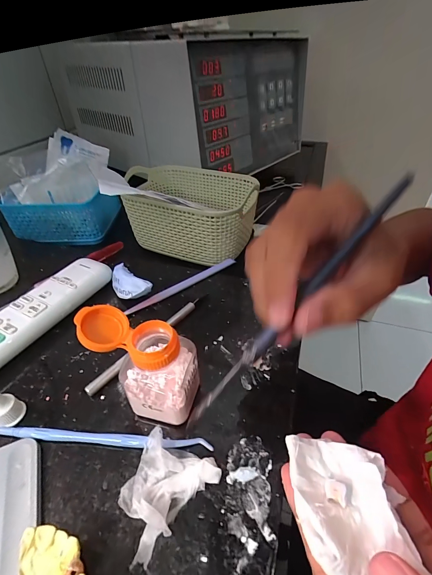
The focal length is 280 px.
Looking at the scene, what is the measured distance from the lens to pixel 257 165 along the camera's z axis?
547mm

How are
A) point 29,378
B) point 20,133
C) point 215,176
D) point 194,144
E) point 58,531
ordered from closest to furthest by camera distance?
point 58,531, point 29,378, point 215,176, point 194,144, point 20,133

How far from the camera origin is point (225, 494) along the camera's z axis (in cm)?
16.5

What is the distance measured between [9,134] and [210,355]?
85.7 cm

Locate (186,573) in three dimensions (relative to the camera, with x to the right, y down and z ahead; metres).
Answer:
(-0.015, 0.142, 0.141)

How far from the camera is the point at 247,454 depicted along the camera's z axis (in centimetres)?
18.0

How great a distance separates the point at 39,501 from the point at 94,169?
436 mm

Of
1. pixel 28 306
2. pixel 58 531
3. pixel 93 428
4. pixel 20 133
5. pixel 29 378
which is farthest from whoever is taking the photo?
pixel 20 133

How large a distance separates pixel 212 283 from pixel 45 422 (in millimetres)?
189

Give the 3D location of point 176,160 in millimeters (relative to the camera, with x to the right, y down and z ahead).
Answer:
(-69, -220, 493)

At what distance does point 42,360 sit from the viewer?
0.24 metres

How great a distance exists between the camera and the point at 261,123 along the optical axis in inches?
20.37

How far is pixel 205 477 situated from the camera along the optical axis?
16.9 centimetres

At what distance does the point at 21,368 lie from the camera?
0.23 m

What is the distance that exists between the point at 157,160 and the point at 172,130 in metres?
0.08

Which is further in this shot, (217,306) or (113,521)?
(217,306)

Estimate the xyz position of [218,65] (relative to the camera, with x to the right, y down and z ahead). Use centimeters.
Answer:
(0.4, -33.4, 42.7)

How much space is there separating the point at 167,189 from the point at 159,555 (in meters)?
0.42

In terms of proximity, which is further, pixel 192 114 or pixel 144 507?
pixel 192 114

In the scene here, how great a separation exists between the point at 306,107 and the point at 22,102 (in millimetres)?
659

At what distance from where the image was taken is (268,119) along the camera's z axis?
53.0 centimetres

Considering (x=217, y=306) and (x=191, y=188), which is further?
(x=191, y=188)

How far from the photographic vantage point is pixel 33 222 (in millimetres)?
397
